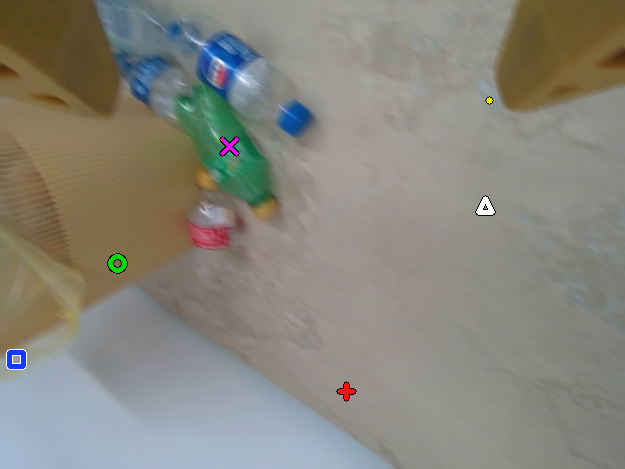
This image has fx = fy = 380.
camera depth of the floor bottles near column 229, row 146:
411 millimeters
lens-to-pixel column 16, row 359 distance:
378 millimeters
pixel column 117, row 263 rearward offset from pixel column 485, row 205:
117 millimeters
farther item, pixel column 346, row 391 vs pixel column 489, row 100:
pixel column 346, row 391
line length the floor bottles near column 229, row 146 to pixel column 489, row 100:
257 millimeters
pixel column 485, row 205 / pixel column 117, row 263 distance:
391 millimeters
